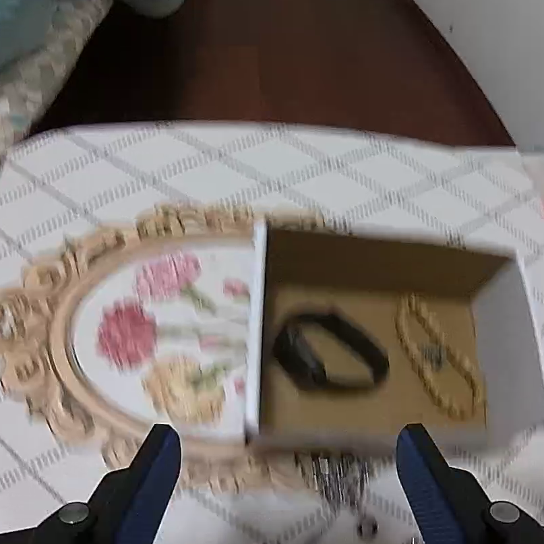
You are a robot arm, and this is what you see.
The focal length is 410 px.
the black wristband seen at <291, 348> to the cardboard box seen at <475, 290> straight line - 0.15 metres
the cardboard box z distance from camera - 0.29 metres
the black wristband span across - 0.07 metres
